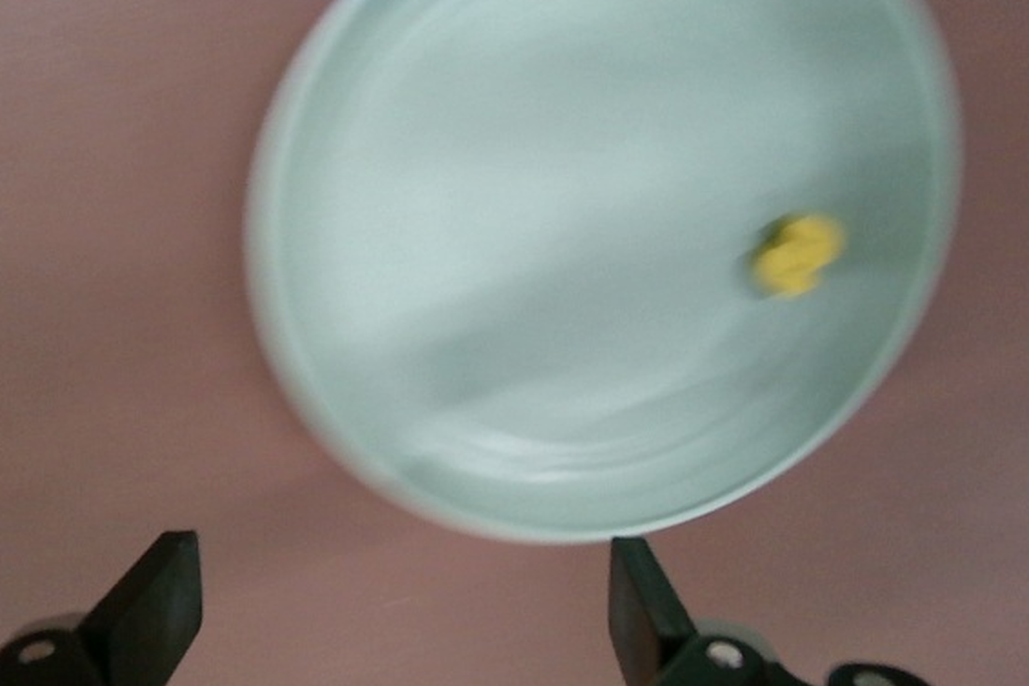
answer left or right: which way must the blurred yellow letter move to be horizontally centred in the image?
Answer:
left
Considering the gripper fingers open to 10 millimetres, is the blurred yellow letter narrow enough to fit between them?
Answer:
no
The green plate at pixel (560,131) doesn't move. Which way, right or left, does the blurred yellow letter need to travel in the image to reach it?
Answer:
left
